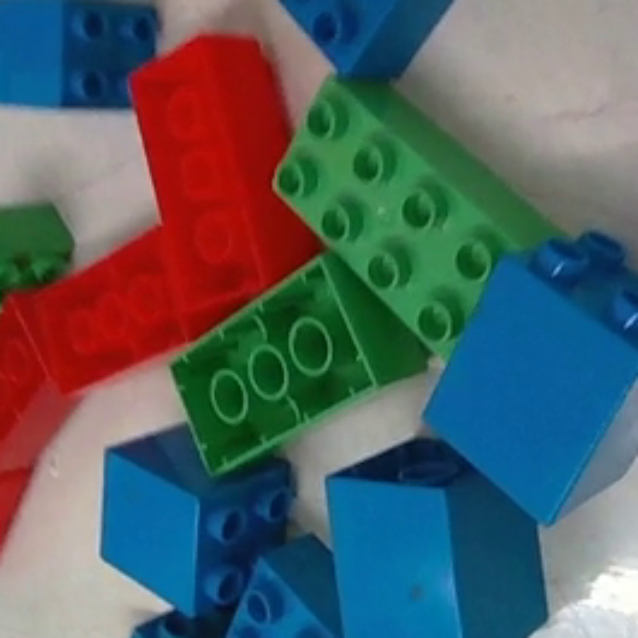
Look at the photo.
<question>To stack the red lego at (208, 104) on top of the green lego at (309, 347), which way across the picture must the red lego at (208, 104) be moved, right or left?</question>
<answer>Right</answer>
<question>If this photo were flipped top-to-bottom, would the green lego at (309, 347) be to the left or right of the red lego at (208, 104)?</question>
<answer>Right</answer>
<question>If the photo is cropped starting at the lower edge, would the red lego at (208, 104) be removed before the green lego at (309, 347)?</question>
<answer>No</answer>
